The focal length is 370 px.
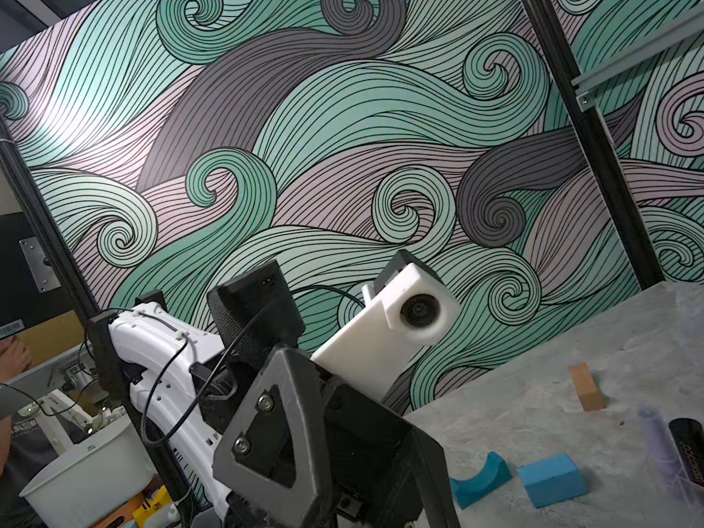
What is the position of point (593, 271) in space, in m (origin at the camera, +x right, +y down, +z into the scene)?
(0.475, 0.014, 0.807)

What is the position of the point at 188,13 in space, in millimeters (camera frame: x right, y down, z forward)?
(-291, -413, 622)

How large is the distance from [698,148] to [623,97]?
13.8 centimetres

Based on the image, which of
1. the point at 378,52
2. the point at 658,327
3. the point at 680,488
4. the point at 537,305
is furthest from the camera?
the point at 537,305

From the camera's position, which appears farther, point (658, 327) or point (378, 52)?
point (378, 52)

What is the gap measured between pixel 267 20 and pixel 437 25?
1.033ft

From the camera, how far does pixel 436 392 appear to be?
0.793 metres

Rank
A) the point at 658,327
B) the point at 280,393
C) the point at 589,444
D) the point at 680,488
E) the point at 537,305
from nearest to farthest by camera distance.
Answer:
the point at 280,393 → the point at 680,488 → the point at 589,444 → the point at 658,327 → the point at 537,305

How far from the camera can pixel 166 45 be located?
622 mm

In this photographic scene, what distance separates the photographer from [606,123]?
2.465 ft

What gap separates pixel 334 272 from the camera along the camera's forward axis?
0.726 metres

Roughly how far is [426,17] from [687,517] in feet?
2.415

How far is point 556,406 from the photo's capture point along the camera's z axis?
1.727 feet

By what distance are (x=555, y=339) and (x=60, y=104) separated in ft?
3.171

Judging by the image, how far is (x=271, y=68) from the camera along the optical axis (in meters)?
0.661

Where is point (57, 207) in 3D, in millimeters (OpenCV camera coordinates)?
(-547, -98, 621)

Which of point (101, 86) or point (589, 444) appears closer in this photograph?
point (589, 444)

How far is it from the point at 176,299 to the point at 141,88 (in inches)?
14.37

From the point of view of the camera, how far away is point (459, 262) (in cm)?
77.0

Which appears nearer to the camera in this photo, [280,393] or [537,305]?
[280,393]

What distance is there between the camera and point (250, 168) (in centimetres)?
67.2

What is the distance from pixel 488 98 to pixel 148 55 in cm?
63.2

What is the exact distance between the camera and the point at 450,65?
0.724m
